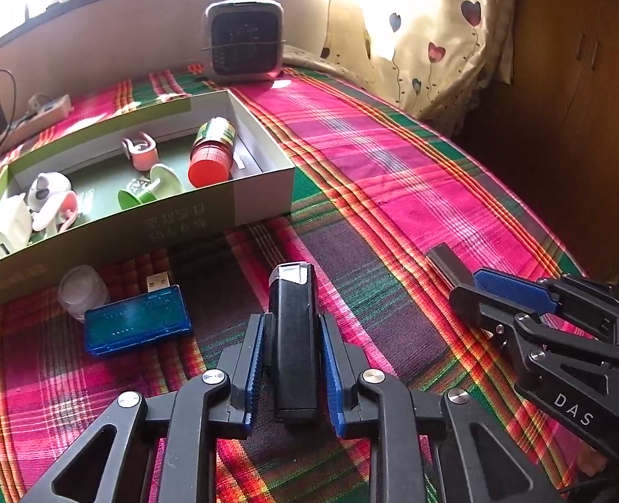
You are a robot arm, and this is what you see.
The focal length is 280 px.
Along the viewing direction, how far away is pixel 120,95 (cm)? Its depth is about 32.5 centimetres.
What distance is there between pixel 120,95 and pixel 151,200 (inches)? approx 14.2 inches
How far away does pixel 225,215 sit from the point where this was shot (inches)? Looks like 6.1 inches.
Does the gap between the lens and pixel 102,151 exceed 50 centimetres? no
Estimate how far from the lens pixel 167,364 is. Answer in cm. Somewhere near 10.9 centimetres.
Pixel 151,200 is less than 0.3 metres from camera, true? yes
